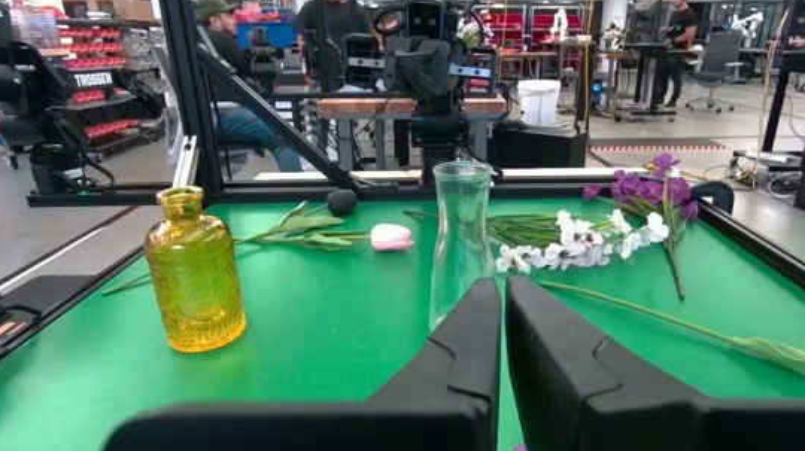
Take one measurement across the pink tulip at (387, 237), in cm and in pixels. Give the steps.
Physical span ≈ 4.8 cm
Opposite edges: (370, 237), (410, 237)
Span in the image = 410 - 370 = 40 px
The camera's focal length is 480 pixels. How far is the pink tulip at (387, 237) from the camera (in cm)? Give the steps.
Depth = focal length * physical span / span in the image = 480 * 4.8 / 40 = 57.6 cm
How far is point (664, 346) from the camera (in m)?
0.40
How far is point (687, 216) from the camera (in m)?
0.67
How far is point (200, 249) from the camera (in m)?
0.38
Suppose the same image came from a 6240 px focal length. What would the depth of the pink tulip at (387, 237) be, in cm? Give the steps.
Depth = focal length * physical span / span in the image = 6240 * 4.8 / 40 = 748.8 cm
